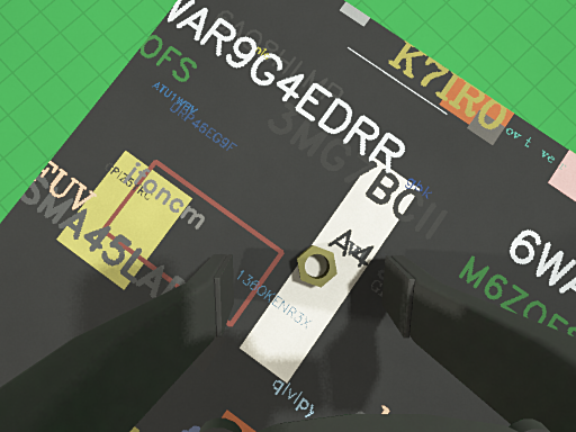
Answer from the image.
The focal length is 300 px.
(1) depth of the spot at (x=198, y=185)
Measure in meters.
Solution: Looks like 0.140 m.
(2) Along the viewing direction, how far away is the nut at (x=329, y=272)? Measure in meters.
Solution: Around 0.129 m.
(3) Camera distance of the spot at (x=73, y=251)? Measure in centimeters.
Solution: Depth: 13.7 cm.
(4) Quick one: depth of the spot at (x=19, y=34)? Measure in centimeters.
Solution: I'd say 14.7 cm.
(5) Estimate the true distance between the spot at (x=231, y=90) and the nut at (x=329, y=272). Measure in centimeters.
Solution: About 9.8 cm, straight-line.
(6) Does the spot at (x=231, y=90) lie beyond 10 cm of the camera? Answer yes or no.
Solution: yes
